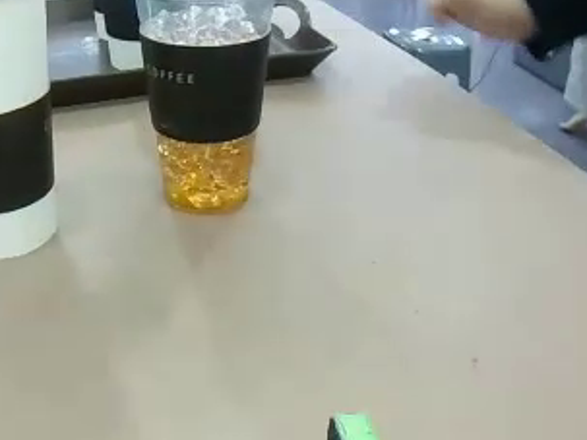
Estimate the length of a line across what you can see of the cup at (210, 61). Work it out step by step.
Actual size ≈ 7.1 cm
Opposite edges: (142, 49), (266, 71)
Size in the image = √((266 - 142)² + (71 - 49)²) = 126 px
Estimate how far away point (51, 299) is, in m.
0.362
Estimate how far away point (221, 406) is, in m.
0.297
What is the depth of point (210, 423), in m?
0.288
